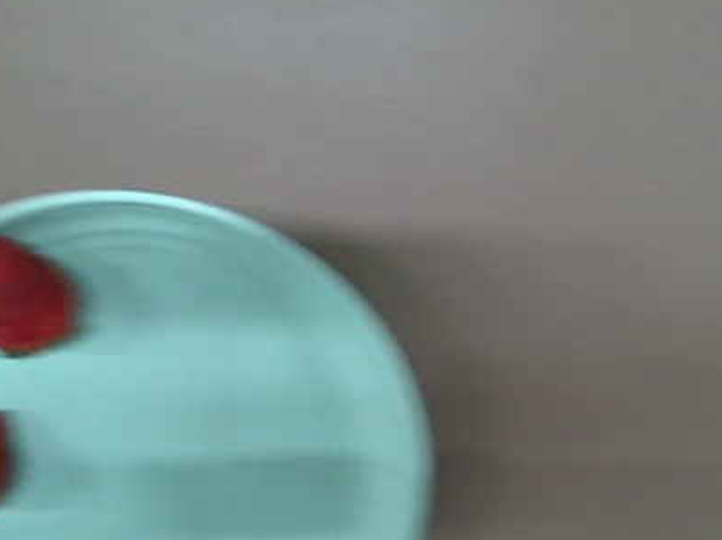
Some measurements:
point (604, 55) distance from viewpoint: 242mm
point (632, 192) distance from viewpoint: 250mm
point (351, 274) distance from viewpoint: 245mm
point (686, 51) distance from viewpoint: 244mm
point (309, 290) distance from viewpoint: 229mm
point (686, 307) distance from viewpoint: 260mm
